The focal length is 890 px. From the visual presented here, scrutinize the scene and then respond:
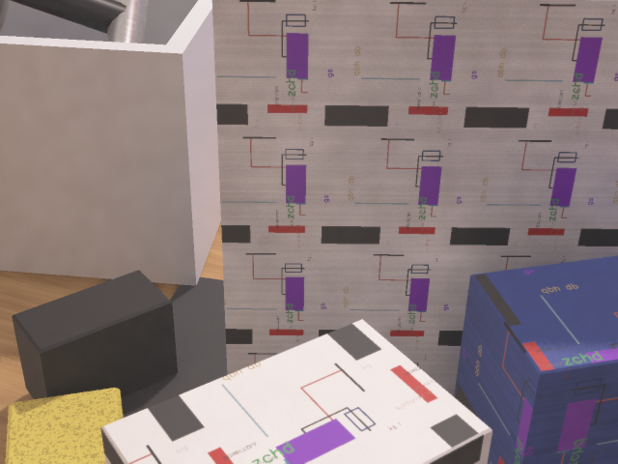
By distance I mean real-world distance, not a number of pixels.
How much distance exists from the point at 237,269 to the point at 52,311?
0.16 meters

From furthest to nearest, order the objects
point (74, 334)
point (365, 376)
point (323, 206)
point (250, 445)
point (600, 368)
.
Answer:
point (74, 334)
point (323, 206)
point (600, 368)
point (365, 376)
point (250, 445)

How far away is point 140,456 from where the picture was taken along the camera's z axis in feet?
0.82

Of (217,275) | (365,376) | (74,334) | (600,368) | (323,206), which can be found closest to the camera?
(365,376)

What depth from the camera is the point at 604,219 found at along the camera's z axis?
37.9 centimetres

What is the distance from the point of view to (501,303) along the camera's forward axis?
339 millimetres

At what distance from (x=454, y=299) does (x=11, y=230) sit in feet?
1.14

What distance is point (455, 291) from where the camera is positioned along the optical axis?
39.8 centimetres

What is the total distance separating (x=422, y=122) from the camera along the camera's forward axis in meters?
0.35

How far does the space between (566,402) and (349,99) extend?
5.51 inches

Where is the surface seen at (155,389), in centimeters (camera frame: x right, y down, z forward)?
(-9.2, 9.4, 53.1)

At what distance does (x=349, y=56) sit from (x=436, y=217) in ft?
0.27

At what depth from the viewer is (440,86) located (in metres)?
0.35

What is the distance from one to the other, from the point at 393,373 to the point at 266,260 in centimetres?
12.1

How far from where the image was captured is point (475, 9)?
0.33 meters

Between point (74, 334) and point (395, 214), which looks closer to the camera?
point (395, 214)

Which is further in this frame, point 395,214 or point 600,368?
point 395,214

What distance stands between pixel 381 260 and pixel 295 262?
0.04 meters

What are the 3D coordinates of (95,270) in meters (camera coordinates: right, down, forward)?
(-0.150, 0.027, 0.625)

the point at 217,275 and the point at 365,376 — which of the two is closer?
the point at 365,376

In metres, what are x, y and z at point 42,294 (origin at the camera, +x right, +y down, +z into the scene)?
(-0.185, 0.043, 0.616)

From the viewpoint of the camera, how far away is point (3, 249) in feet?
2.05

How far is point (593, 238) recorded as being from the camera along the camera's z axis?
0.38 m
